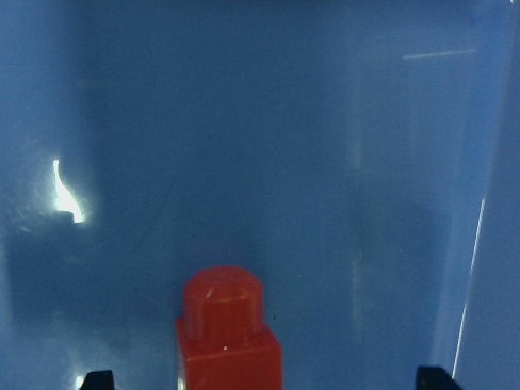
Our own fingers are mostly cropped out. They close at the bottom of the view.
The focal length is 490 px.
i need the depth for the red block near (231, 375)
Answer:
Roughly 6 inches.
